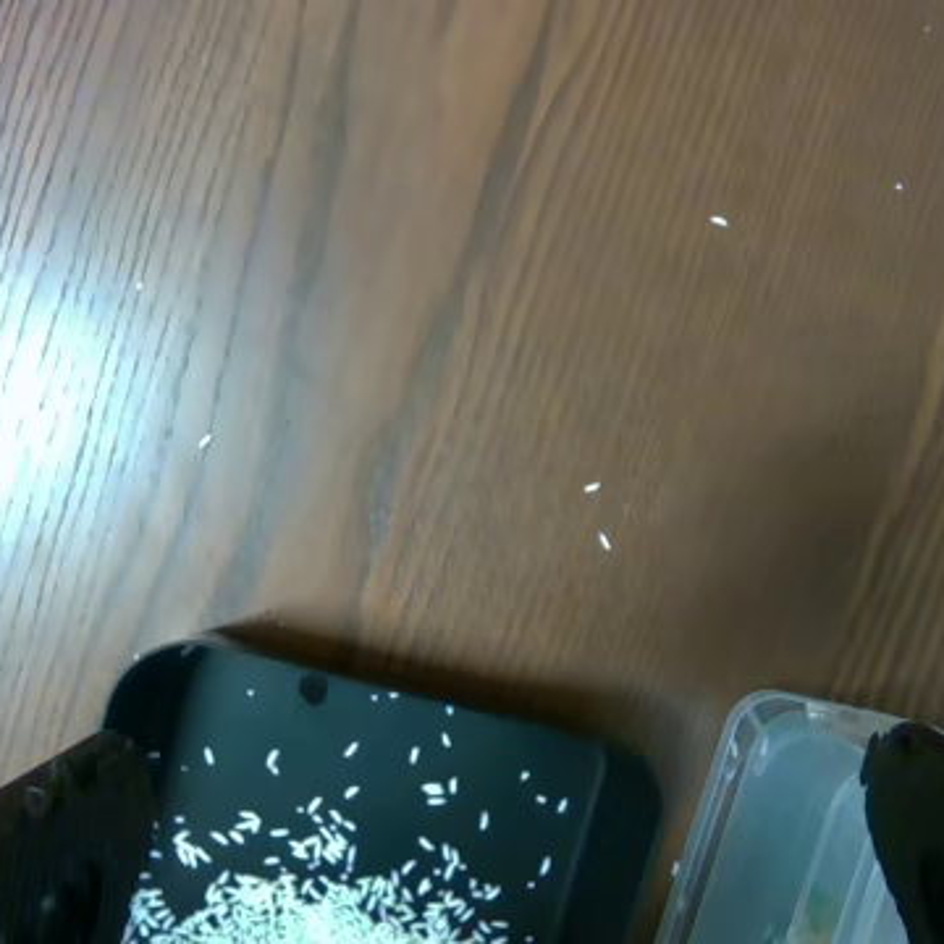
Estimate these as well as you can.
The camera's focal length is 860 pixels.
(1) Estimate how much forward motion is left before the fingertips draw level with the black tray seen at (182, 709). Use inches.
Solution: 6.5 inches.
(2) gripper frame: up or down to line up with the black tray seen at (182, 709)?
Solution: Down.
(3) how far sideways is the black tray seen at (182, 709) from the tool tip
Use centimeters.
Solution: 11.4 centimeters left.
